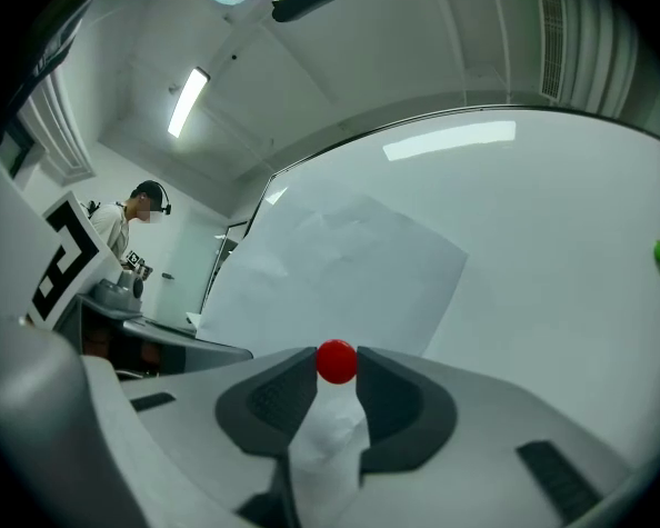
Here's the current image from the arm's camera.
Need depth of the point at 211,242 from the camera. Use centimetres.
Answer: 291.7 centimetres, roughly.
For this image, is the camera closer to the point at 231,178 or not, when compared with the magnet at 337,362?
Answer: no
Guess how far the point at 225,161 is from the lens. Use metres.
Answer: I'd estimate 2.589 metres.
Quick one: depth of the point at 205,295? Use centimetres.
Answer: Its depth is about 283.1 centimetres.
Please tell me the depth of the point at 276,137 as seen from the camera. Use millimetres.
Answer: Its depth is about 2042 millimetres.
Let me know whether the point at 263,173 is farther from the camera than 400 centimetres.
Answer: no
